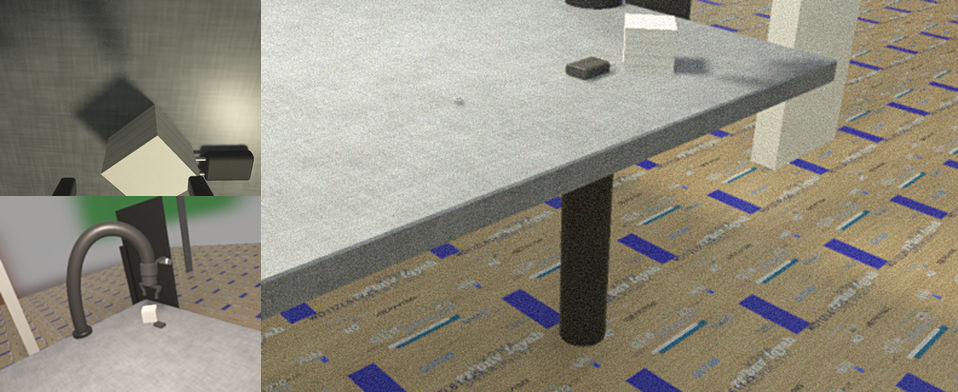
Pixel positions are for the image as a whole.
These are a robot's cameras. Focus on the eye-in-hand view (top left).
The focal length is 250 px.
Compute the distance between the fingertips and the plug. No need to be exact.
131 mm

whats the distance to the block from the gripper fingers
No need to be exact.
45 mm

